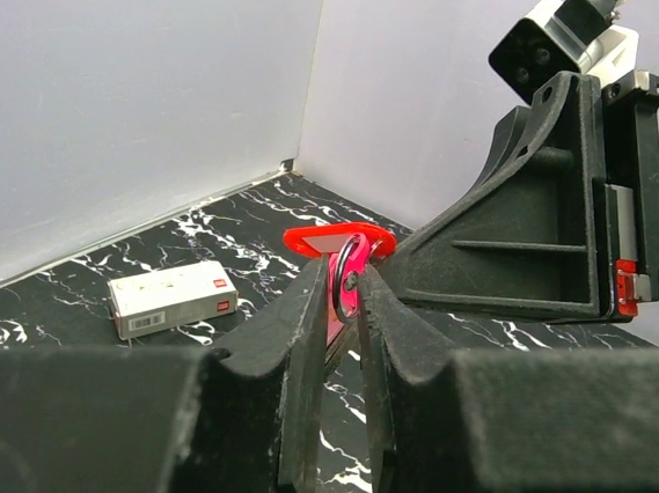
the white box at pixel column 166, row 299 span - 11.1 centimeters
